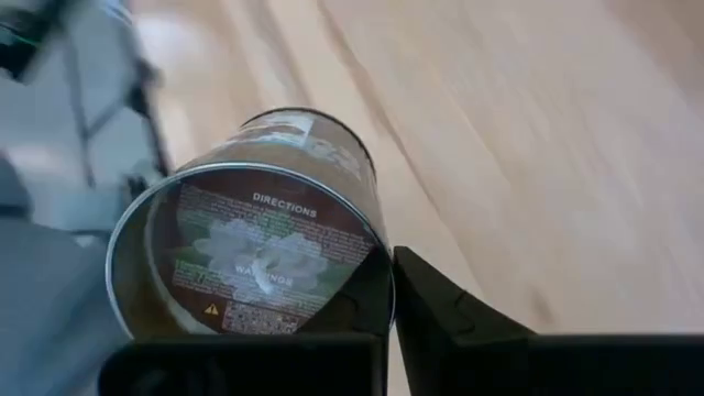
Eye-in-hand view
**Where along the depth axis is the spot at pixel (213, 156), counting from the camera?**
93 millimetres

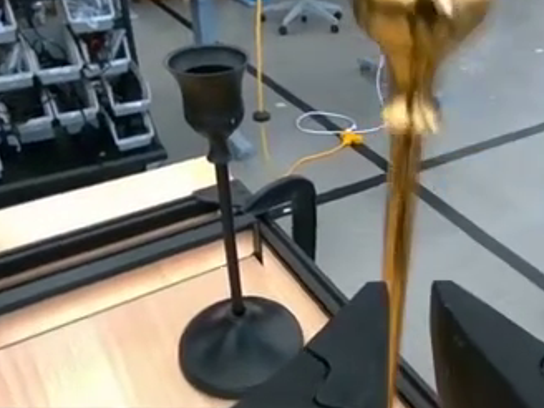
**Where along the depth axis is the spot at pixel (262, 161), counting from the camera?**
2422 millimetres

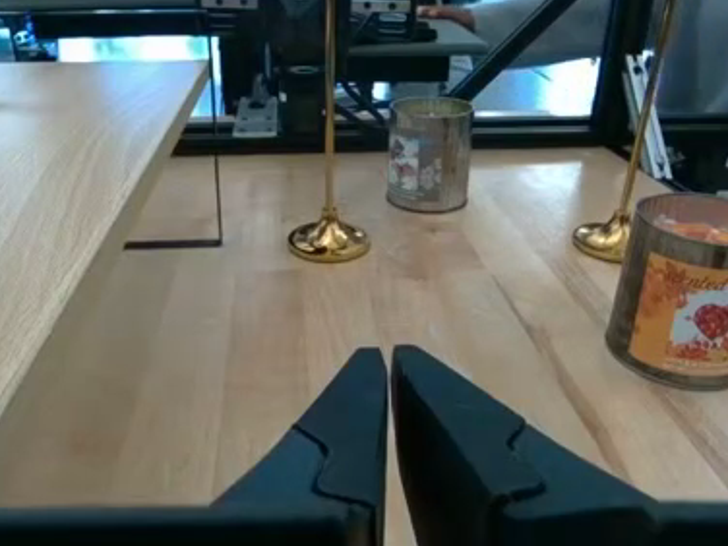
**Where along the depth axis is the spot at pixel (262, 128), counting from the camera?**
739 millimetres

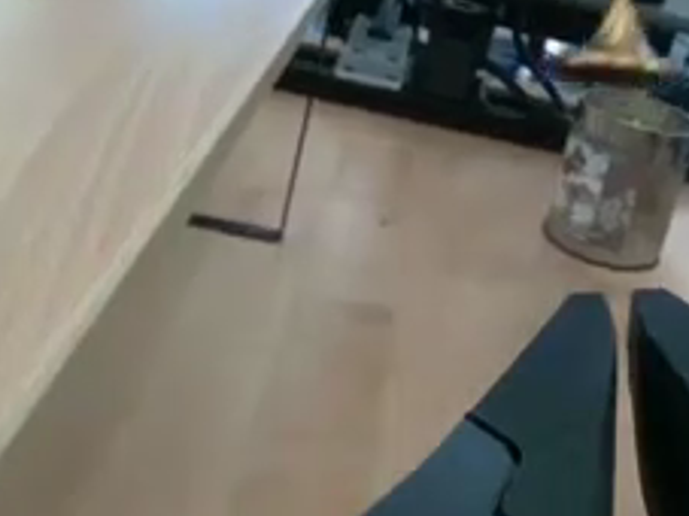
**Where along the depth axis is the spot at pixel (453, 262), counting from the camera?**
551 millimetres

